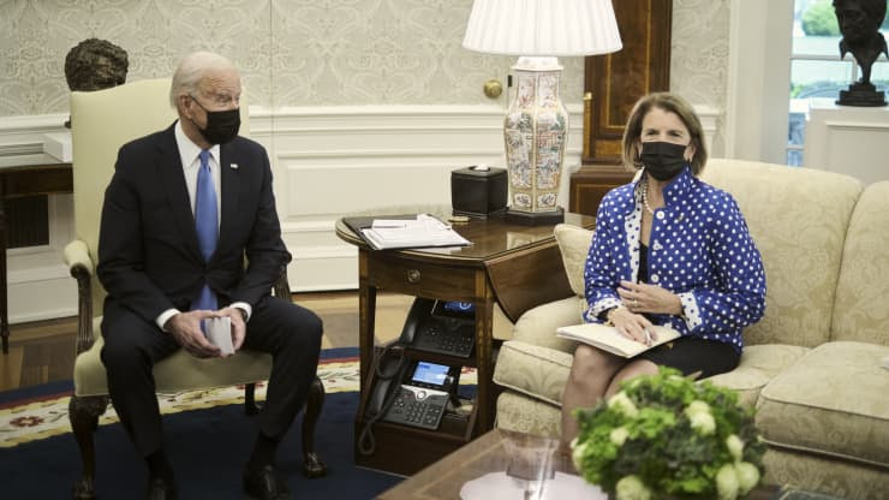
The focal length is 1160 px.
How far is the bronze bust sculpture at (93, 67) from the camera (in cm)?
419.1
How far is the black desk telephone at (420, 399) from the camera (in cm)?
329.5
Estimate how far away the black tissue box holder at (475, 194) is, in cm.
357.2
